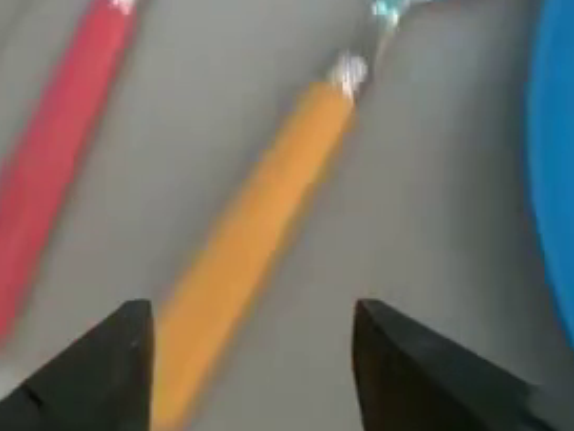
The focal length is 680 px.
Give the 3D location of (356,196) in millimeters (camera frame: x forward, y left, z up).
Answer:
(171, -16, 5)

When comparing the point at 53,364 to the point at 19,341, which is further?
the point at 19,341

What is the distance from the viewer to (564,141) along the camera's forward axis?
0.507ft

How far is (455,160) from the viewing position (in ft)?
0.57

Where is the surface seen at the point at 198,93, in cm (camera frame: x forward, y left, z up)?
(17.4, 2.3, 3.1)

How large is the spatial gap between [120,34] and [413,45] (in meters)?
0.07

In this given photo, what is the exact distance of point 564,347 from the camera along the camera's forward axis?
16.8cm

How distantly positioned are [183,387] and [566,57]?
0.11m

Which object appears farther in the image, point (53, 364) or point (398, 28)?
point (398, 28)

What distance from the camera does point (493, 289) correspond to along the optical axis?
0.554 feet

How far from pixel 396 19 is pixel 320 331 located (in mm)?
81

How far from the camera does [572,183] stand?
154mm

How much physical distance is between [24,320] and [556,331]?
128mm

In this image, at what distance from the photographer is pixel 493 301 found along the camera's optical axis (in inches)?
6.63

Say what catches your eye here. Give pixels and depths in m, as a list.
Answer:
- pink-handled fork (30,207): 0.163 m
- orange-handled spoon (270,207): 0.163 m

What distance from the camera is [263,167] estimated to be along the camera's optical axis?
16.8 centimetres

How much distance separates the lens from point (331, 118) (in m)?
0.17
